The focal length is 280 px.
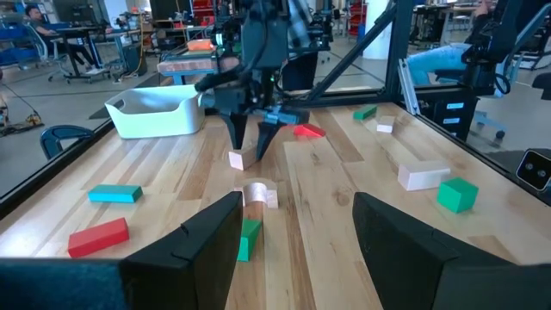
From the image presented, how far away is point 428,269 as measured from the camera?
6.4 centimetres

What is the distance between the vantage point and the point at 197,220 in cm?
7.8

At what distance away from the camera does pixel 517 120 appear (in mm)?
2381

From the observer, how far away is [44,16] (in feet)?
12.806

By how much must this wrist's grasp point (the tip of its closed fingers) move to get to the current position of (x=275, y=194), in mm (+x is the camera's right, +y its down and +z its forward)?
(-13, 30, 262)

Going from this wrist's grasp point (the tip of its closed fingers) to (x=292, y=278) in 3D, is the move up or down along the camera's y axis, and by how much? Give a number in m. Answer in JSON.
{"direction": "down", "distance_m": 0.102}

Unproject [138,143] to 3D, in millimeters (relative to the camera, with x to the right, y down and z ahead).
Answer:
(-302, -31, 602)

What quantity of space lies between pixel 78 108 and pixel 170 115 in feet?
12.349

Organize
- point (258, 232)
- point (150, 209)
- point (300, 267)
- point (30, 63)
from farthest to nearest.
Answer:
point (30, 63), point (150, 209), point (258, 232), point (300, 267)

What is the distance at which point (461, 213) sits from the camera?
0.349 metres

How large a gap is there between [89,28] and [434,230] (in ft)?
16.823

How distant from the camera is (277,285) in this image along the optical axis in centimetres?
27.2

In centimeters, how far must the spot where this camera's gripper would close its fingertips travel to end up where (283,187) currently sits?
31.5

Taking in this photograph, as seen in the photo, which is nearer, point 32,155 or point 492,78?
point 492,78

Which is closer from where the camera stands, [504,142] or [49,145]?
[49,145]

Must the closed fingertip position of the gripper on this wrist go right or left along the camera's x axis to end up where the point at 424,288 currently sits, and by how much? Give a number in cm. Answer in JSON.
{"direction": "right", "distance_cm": 2.5}

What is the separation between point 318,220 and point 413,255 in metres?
0.290

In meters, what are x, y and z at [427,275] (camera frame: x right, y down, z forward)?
(0.035, 0.028, 0.064)

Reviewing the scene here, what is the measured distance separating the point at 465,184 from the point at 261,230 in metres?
0.267

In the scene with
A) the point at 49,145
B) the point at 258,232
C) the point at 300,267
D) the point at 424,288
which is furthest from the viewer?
the point at 49,145

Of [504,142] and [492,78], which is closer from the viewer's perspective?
[492,78]

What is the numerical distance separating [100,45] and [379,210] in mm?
5632

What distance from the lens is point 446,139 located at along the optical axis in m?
0.537

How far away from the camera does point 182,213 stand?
37.9 cm

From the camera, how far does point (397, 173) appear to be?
441mm

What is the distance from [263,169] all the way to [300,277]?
8.91 inches

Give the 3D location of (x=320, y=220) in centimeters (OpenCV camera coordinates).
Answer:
(5.4, 8.0, 35.2)
